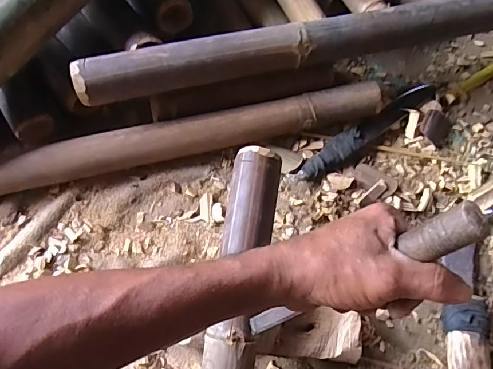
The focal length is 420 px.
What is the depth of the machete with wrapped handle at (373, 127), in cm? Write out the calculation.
Endpoints: (299, 180), (433, 85)
Real size: about 24.4 cm
Size in pixels = sqrt((433 - 299)^2 + (180 - 85)^2) = 164 px
Distance = focal length * real size / size in pixels = 420 * 24.4 / 164 = 62.5 cm
